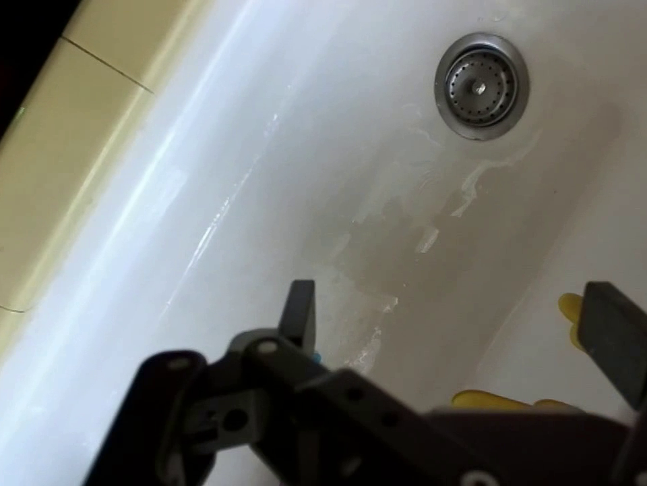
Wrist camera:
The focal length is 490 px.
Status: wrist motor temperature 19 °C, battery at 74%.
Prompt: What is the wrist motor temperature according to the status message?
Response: 19 °C

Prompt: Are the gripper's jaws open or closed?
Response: Open, with a gap between them.

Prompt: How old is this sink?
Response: Can't tell from the photo.

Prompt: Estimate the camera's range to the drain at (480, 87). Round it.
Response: Its depth is about 54 centimetres.

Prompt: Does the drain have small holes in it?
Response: Yes, the metal drain has small holes in it.

